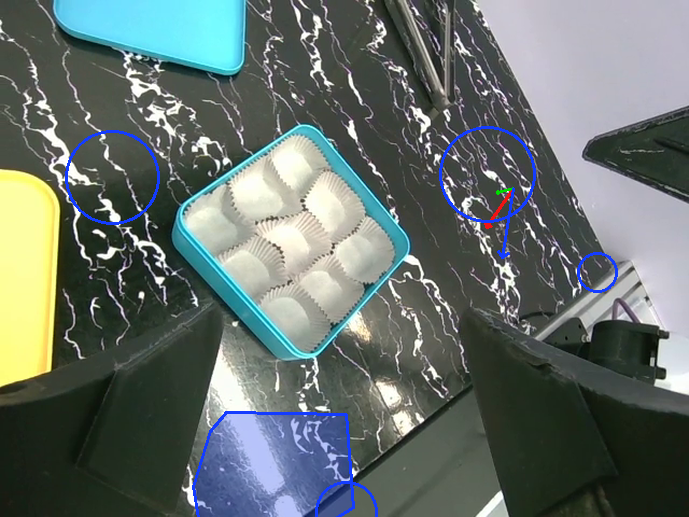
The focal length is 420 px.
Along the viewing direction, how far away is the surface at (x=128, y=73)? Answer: 43 centimeters
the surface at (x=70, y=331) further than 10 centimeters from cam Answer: Yes
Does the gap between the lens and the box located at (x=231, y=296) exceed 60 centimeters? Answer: No
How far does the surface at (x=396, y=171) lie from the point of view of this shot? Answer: 56 centimeters
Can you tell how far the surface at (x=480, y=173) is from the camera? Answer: 63 centimeters
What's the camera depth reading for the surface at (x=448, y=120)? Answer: 63 centimeters
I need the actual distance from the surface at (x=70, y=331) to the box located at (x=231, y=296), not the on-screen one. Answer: 14 centimeters
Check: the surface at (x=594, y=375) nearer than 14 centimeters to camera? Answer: Yes
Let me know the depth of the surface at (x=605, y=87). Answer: 67 centimeters
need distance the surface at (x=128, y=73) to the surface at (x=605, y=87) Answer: 70 centimeters
